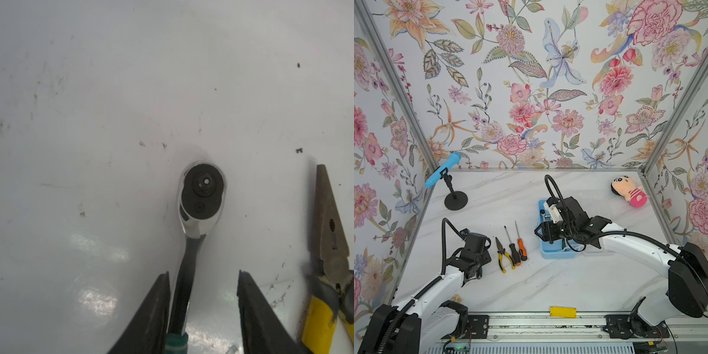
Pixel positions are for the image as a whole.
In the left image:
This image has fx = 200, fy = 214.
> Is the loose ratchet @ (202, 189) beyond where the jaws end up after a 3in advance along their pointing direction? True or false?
False
